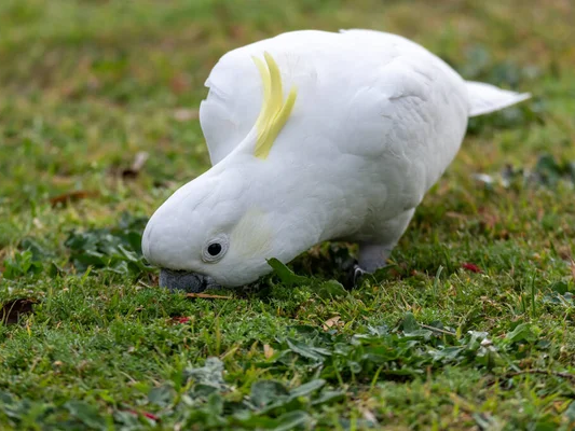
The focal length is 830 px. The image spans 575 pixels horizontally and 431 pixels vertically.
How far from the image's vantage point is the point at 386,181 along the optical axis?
3.14 meters

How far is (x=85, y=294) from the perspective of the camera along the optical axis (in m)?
3.13

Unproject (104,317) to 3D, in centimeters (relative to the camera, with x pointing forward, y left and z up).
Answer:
(292, 64, -36)

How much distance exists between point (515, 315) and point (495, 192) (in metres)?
1.43

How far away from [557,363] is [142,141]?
325 cm

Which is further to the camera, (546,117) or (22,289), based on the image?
(546,117)

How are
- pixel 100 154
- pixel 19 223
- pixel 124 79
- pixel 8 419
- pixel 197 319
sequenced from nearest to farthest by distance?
1. pixel 8 419
2. pixel 197 319
3. pixel 19 223
4. pixel 100 154
5. pixel 124 79

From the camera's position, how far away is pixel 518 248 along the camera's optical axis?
3501mm

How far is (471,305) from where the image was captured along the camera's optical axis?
2.99m

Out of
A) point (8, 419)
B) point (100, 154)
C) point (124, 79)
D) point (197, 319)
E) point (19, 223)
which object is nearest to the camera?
point (8, 419)

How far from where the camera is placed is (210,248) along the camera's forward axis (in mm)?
2814

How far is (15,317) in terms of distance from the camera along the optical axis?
303cm

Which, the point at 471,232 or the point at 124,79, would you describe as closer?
the point at 471,232

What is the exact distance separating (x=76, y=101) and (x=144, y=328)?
3647 millimetres

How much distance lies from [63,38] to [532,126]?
3.67 meters

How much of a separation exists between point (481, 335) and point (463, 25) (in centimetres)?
457

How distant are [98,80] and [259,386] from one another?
4.26m

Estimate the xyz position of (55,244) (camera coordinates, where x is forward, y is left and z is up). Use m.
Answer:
(3.75, 1.04, -0.13)

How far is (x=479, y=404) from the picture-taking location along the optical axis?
2387mm

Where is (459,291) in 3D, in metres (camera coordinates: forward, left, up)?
(3.08, -0.64, -0.28)

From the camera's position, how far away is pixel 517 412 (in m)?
2.33

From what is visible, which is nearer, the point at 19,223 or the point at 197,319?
the point at 197,319

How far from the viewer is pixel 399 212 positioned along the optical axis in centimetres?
337
